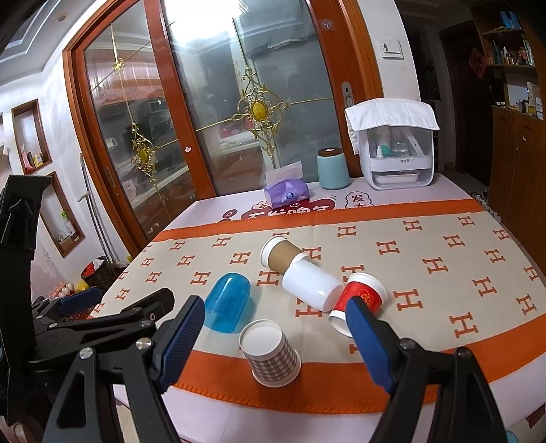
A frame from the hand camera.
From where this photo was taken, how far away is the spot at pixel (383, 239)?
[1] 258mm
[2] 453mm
2
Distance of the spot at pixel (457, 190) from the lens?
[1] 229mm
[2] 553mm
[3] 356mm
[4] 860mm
2
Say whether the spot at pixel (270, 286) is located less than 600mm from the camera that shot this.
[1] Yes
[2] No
1
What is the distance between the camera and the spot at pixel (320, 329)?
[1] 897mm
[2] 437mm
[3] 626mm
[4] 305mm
4
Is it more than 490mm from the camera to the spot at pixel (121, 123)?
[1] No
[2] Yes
2
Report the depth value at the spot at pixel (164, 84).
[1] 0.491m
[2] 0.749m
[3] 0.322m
2
